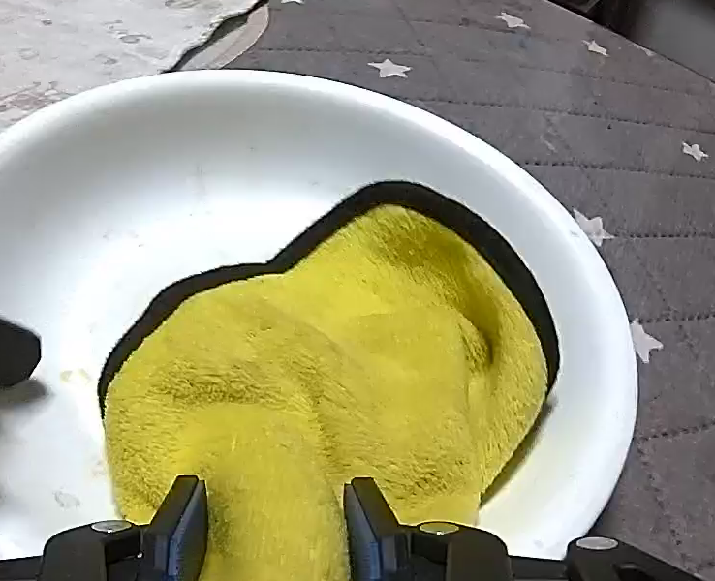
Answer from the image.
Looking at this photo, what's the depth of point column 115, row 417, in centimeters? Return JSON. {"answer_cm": 17}
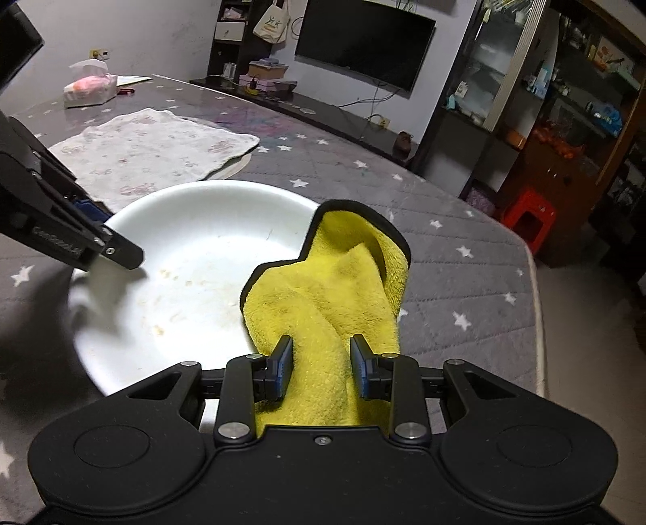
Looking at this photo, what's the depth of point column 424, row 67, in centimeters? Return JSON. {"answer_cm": 171}
